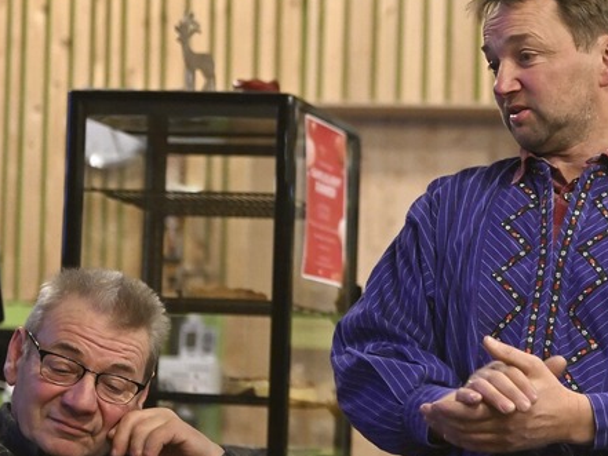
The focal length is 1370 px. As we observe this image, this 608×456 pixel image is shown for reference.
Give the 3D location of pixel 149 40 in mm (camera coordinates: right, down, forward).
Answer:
(-768, -933, 6858)

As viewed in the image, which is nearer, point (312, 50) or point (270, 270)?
point (270, 270)

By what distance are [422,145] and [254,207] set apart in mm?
2654

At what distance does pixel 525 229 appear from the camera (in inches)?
77.6

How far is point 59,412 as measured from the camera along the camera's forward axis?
215 centimetres

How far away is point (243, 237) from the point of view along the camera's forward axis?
4115mm

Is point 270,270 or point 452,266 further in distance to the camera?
point 270,270

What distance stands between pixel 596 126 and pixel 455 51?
15.3ft

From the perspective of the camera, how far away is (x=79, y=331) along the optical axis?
2.19 meters

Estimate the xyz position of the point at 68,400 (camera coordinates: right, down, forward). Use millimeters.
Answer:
(-365, 267, 2133)

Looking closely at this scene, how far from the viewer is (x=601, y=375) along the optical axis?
6.11ft

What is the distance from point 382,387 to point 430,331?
13cm

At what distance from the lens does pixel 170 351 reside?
420 centimetres

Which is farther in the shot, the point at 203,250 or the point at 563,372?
the point at 203,250

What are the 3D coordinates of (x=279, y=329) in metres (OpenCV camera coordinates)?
(-0.07, 0.30, 4.01)

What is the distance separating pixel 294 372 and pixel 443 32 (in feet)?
9.56

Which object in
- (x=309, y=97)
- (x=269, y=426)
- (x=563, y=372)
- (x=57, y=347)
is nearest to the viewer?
(x=563, y=372)

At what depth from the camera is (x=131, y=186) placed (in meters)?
4.19

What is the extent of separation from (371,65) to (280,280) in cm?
281

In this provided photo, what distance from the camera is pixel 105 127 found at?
419 cm

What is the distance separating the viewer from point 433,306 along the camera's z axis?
2020 millimetres

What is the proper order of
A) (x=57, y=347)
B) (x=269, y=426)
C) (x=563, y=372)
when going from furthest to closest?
(x=269, y=426)
(x=57, y=347)
(x=563, y=372)

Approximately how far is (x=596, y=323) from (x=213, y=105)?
91.6 inches
